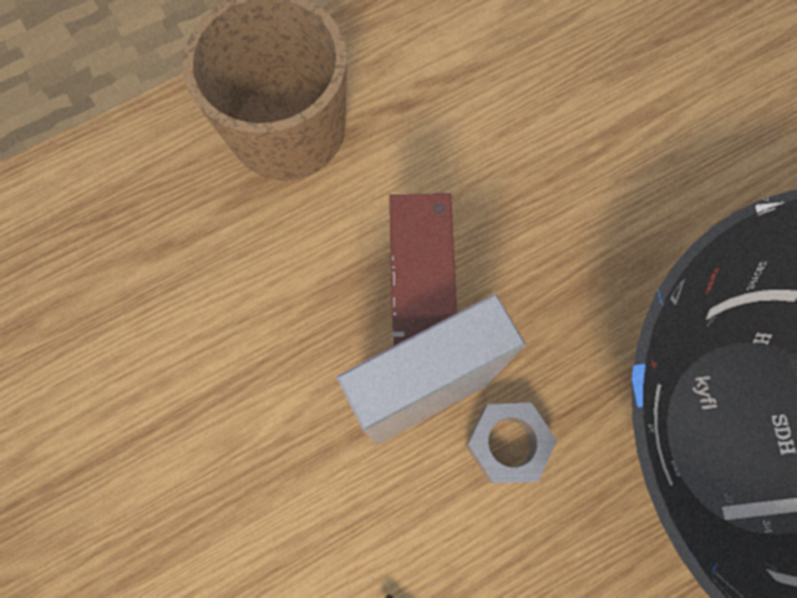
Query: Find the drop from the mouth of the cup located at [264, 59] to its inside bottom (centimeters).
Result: 5.3 cm
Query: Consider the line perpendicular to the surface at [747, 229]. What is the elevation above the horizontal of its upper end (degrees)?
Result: 21 deg
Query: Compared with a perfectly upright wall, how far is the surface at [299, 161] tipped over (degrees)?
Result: 6 deg
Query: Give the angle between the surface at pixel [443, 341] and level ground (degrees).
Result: 0 deg
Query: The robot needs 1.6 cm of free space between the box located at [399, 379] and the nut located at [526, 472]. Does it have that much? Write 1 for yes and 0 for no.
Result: 0
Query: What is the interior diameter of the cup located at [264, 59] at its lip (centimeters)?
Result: 6.1 cm
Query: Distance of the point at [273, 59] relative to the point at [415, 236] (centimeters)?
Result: 15.0 cm
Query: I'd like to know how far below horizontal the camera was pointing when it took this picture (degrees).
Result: 75 deg
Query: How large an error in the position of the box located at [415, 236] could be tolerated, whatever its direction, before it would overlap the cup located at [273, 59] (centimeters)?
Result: 5.7 cm
